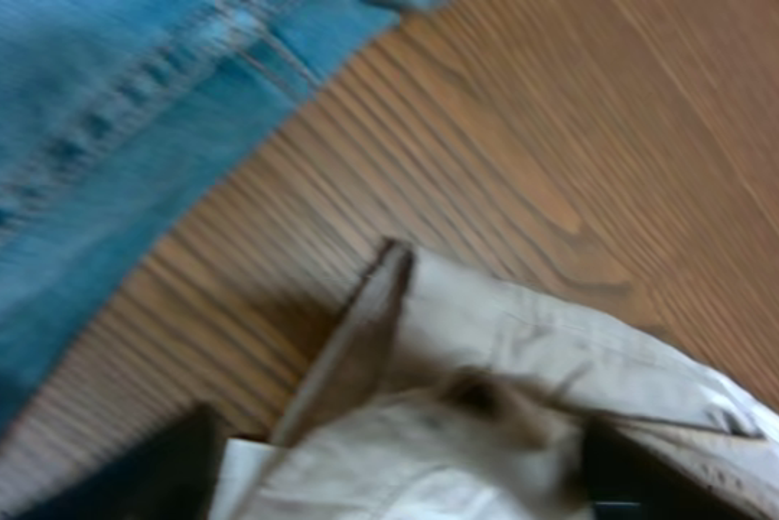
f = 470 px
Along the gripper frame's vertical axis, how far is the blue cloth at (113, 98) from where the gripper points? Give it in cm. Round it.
up 6 centimeters
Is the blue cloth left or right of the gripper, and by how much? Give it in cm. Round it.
left 7 centimeters
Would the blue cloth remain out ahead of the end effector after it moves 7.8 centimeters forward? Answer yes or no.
no
